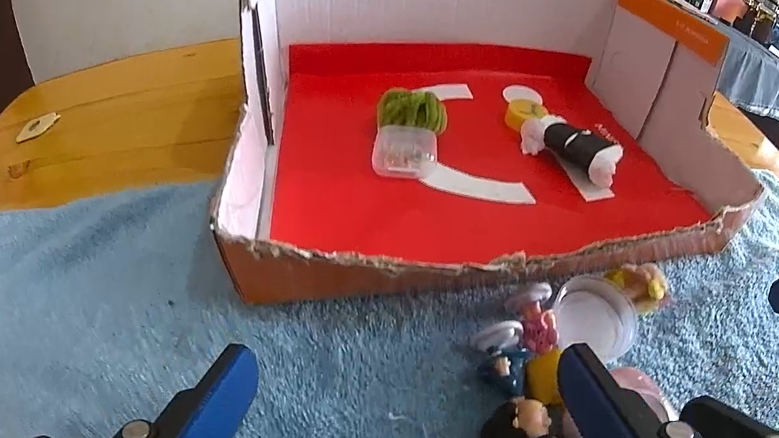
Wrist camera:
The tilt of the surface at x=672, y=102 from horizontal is 87°.
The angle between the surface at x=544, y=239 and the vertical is 90°.
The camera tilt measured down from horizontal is 45°.
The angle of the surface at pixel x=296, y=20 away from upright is 2°.
